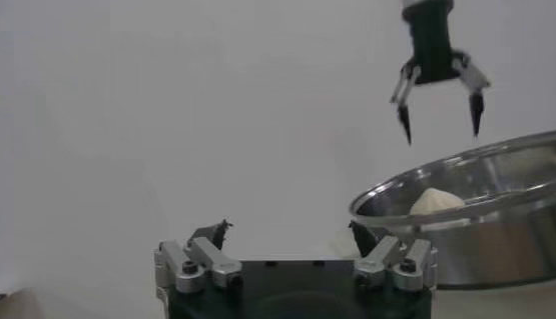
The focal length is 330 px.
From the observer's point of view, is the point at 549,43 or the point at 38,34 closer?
the point at 38,34

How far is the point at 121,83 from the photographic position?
2.102ft

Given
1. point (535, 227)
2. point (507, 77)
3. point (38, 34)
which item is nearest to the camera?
point (535, 227)

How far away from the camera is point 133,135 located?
64.8 centimetres

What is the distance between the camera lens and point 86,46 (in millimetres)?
628

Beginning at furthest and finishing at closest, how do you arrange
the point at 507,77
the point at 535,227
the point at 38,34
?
the point at 507,77 > the point at 38,34 > the point at 535,227

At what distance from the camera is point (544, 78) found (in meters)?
0.80

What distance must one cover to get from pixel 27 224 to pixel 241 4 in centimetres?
60.8

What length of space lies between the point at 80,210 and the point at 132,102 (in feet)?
0.77

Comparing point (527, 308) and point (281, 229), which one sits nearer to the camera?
point (527, 308)

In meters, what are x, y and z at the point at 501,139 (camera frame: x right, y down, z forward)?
(0.529, -0.048, 0.783)

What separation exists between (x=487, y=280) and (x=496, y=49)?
714 mm

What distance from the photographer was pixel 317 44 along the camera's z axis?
71.6 centimetres

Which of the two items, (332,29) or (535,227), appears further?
(332,29)

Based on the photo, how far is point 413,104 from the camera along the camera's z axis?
29.66 inches

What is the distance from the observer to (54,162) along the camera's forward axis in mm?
624

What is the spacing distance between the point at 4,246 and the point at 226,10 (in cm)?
63.3

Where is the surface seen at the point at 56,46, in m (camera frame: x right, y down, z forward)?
(-0.429, -0.219, 0.619)

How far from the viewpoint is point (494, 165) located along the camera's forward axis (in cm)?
46.4

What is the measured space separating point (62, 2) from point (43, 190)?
0.36 meters

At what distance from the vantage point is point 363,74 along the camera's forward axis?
735mm

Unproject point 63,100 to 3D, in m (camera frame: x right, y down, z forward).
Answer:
(-0.416, -0.114, 0.624)

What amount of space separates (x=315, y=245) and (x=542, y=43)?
2.430ft
